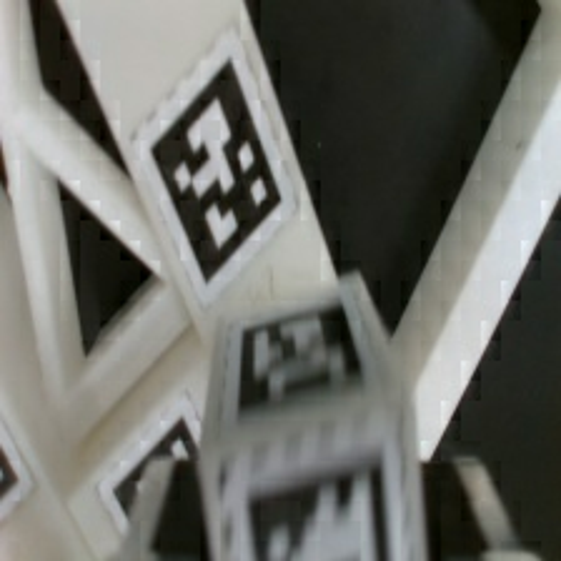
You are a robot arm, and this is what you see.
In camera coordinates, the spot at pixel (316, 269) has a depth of 11.0 centimeters.
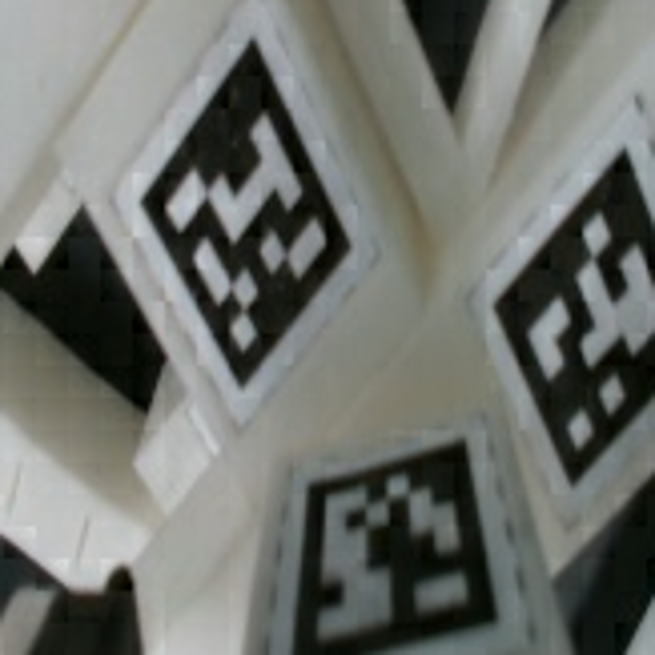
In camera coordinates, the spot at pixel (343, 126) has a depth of 9.0 centimeters.
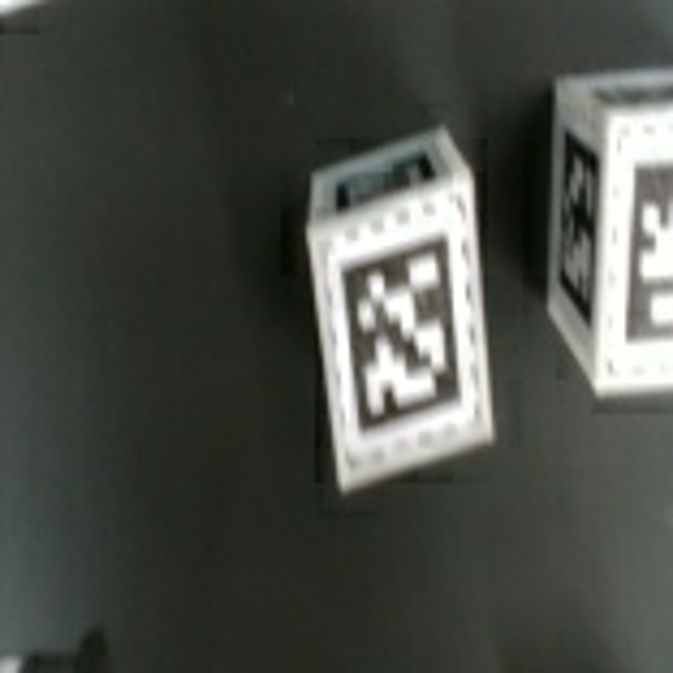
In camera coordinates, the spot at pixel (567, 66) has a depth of 14.8 centimeters.
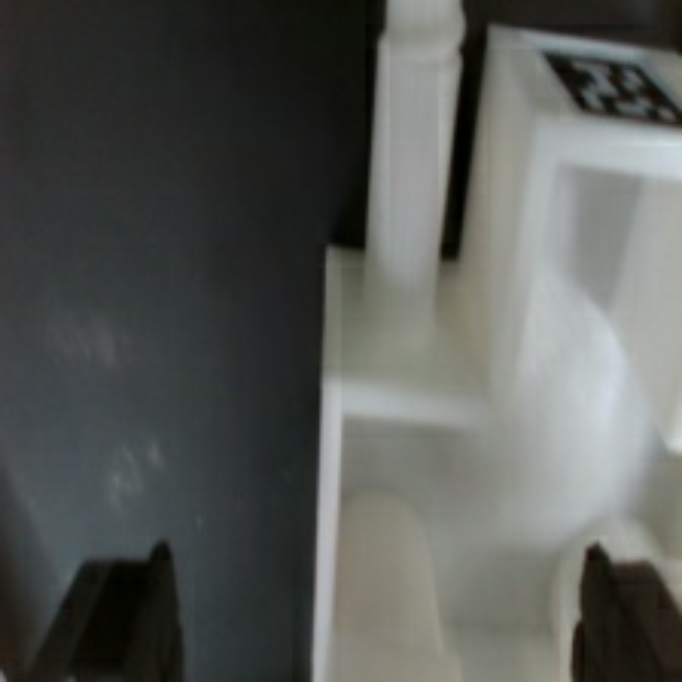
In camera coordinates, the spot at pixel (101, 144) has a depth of 10.4 centimeters.
